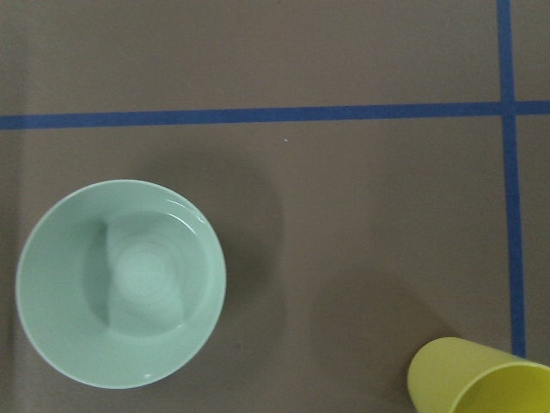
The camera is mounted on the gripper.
Q1. Calculate the distance from the spot at pixel (270,46) to the spot at pixel (182,122). Answer in metres. Digits only.
A1. 0.073

Q2. Measure how far the spot at pixel (534,194) and the spot at pixel (320,251) are from each other. Answer in metres. Digits only.
A2. 0.145

Q3. I'd like the distance from the camera to the spot at pixel (196,127). Answer in metres. Digits only.
A3. 0.251

